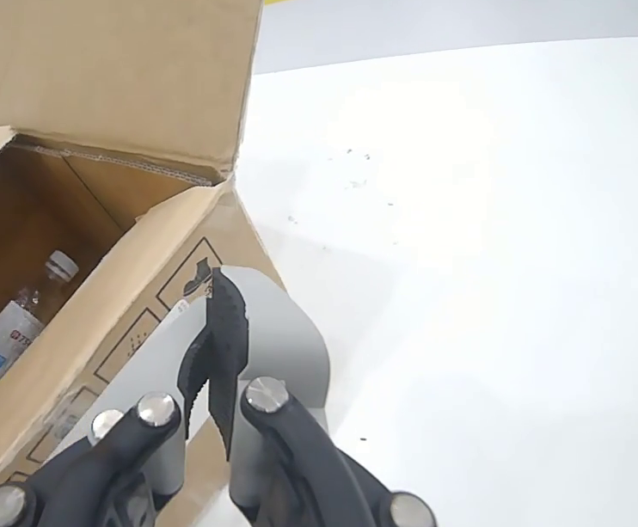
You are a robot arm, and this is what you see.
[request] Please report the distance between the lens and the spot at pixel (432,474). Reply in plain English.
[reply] The spot at pixel (432,474) has a depth from the camera of 23.8cm.
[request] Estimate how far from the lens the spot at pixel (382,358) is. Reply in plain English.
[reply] The spot at pixel (382,358) lies at roughly 28.2cm from the camera.
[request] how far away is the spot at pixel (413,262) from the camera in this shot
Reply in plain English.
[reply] In this image, the depth of the spot at pixel (413,262) is roughly 32.3cm.
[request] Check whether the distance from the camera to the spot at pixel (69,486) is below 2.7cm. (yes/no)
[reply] No
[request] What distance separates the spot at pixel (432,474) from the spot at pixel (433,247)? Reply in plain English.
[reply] The real-world distance between the spot at pixel (432,474) and the spot at pixel (433,247) is approximately 15.9cm.
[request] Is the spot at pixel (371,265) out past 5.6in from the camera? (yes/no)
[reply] Yes
